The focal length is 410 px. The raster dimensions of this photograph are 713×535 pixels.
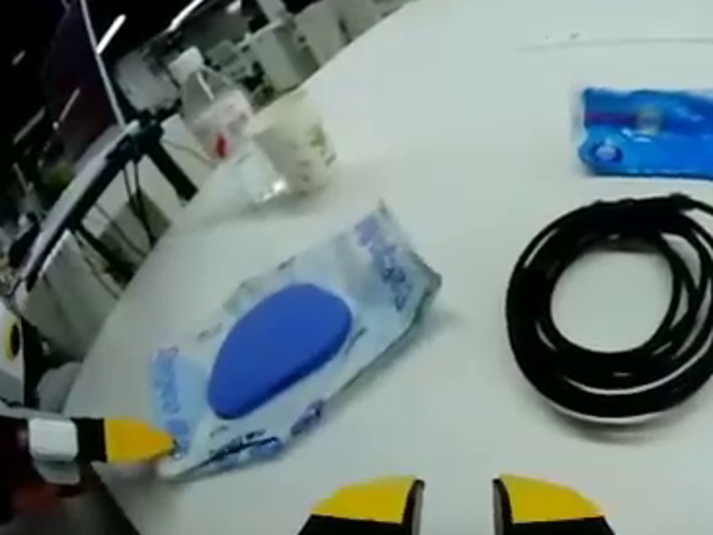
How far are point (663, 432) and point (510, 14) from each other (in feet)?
2.108

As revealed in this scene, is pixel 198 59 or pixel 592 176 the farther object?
pixel 198 59

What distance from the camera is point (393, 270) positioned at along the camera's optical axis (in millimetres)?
225

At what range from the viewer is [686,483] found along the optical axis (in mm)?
99

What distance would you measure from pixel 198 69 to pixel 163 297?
0.236m

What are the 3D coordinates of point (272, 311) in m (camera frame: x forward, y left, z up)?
(0.273, 0.057, -0.029)

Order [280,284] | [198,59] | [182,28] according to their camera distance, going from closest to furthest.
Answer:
[280,284] → [198,59] → [182,28]

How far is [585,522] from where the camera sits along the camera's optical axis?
0.065 m

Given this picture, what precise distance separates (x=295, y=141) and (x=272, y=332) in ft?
0.556

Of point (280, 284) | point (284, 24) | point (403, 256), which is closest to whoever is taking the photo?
point (403, 256)

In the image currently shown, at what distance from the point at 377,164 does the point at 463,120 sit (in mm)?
87

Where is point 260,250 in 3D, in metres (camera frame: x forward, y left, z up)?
(0.361, 0.085, 0.015)

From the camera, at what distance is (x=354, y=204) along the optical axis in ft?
1.097

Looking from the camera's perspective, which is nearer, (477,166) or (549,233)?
(549,233)

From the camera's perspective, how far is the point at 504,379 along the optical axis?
6.74 inches

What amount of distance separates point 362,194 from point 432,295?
15.4 cm

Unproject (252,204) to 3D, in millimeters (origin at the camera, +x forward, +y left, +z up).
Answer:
(445, 116, 69)

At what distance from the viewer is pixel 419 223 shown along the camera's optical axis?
0.276 metres

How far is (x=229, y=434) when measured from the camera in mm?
227

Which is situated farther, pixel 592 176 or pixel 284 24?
pixel 284 24

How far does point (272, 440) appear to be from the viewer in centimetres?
20.7

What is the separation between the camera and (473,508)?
14.0 cm

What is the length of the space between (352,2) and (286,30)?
83.5 cm
